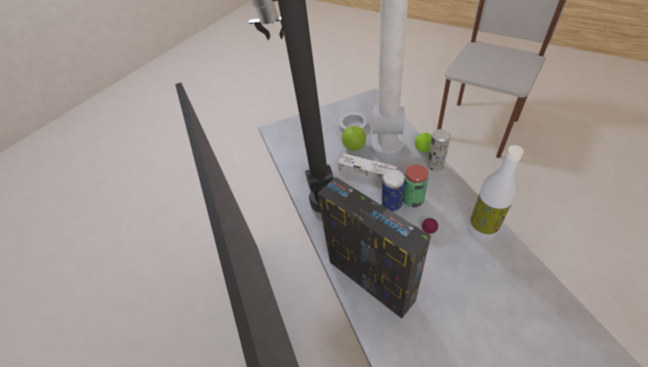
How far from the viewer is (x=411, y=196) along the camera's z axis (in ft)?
3.251

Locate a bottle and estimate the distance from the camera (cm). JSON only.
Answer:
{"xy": [495, 198], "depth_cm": 80.0}

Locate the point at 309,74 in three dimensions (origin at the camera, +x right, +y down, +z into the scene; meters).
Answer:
(-0.029, -0.219, 0.720)

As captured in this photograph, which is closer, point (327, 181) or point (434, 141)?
point (327, 181)

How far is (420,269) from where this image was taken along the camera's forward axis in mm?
706

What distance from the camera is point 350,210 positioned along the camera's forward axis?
0.685m

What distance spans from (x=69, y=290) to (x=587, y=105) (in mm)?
3253

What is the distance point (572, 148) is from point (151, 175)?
2.602m

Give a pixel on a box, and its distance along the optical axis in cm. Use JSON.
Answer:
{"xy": [373, 245], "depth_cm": 68.9}

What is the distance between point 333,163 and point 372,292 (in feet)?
1.556

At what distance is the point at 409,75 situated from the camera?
2.754 metres

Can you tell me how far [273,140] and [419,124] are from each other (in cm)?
137.7

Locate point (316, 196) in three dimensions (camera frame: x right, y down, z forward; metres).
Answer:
(-0.022, 0.039, 1.028)

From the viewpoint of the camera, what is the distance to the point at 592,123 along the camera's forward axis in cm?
221.5

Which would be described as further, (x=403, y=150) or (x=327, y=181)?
(x=403, y=150)

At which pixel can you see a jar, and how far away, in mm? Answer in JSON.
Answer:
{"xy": [393, 190], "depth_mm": 952}

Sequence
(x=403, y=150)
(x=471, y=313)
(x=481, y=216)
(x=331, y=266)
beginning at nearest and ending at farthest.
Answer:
(x=471, y=313), (x=481, y=216), (x=331, y=266), (x=403, y=150)

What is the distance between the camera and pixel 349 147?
46.25 inches

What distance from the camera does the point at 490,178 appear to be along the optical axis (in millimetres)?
807

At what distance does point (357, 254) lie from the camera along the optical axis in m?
0.772

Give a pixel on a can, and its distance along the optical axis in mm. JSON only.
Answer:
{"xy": [438, 149], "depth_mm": 1040}
